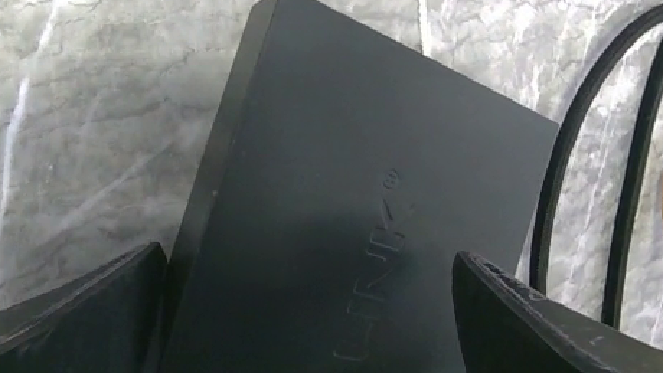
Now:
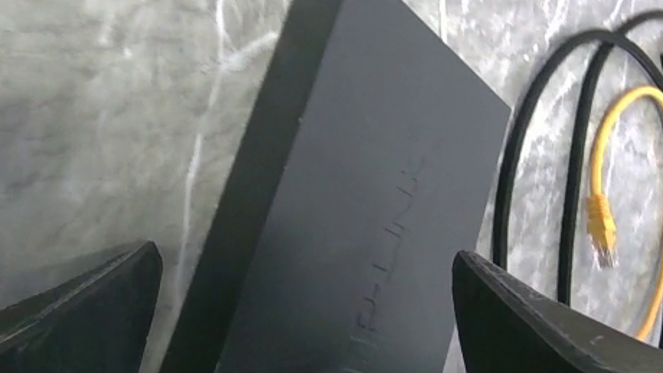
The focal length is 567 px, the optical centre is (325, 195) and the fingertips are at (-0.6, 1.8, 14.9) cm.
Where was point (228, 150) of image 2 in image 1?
[69, 101]
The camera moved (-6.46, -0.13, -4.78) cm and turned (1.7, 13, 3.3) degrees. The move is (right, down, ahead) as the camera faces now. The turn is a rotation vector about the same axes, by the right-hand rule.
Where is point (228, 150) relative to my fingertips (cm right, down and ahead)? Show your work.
Match in image 1: (69, 101)
Lens distortion: small
Corrected for the turn = (69, 101) rotated by (-1.7, -13, -3.3) degrees = (-111, 127)
Disparity in x = -111 - 228 = -339 px
Pixels from centre = -111 - 325 = -436 px
Depth = (focal length * move right - pixels from centre * move ahead) / disparity = (567 * (-6.46) - (-436) * (-4.78)) / (-339) = (-3662.82 - 2084.08) / (-339) = -5746.9 / (-339) = 17.0 cm
Right of the camera = (x - centre x) * depth / focal length = (228 - 325) * 17.0 / 567 = -2.9 cm
Down from the camera = (y - centre y) * depth / focal length = (150 - 195) * 17.0 / 567 = -1.3 cm
Offset = (right, down, depth) - fingertips = (-2.9, -1.3, 17.0) - (-0.6, 1.8, 14.9) = (-2.3, -3.1, 2.1) cm
Between the fingers? no
